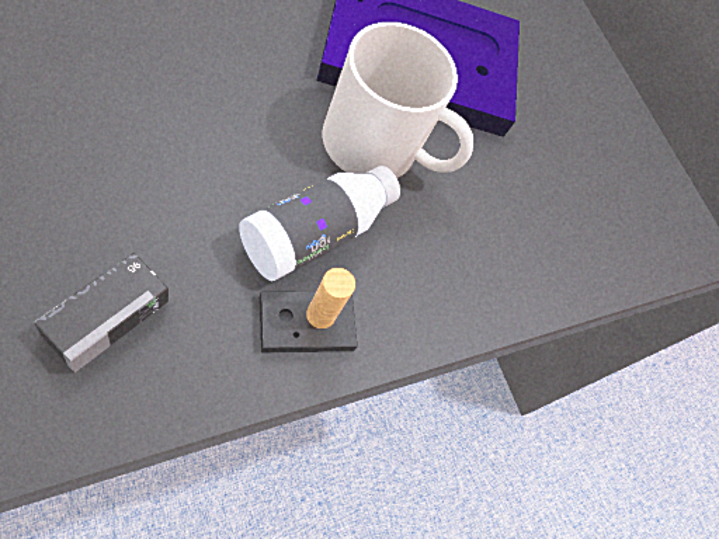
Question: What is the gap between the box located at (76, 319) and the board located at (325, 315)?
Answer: 6.3 centimeters

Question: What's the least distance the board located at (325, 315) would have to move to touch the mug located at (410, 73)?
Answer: 10.8 centimeters

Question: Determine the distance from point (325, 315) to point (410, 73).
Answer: 22.1 centimeters

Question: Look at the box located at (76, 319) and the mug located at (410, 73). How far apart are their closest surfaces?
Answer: 18.0 centimeters

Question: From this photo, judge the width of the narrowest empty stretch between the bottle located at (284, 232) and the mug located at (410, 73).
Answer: 0.4 centimeters

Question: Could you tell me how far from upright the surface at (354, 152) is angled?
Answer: 0 deg

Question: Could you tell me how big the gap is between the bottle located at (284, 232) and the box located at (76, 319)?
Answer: 6.7 centimeters

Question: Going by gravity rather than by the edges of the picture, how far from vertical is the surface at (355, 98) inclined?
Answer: 0 deg

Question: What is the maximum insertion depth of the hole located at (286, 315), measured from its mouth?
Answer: 0.5 centimeters

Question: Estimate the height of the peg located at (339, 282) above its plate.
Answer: 5.7 centimeters

